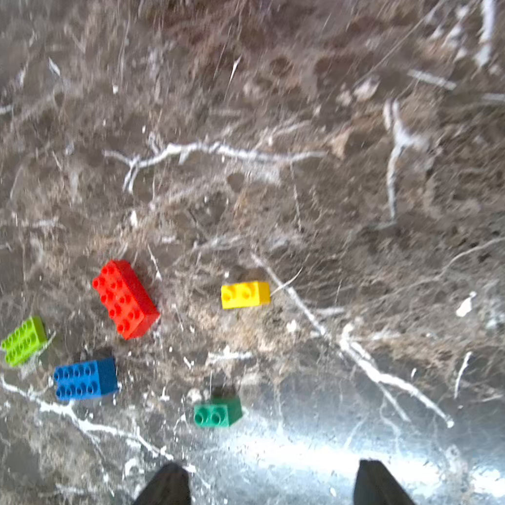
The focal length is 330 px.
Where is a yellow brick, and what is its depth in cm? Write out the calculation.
Pixel: (242, 294)
Opposite edges: (221, 297), (269, 291)
Size in pixels = √((269 - 221)² + (297 - 291)²) = 48 px
Physical size ≈ 3.7 cm
Distance = focal length · physical size / size in pixels = 330 · 3.7 / 48 = 25.4 cm
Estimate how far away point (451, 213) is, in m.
0.20
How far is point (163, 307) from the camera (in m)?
0.30
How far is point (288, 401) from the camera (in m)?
0.25
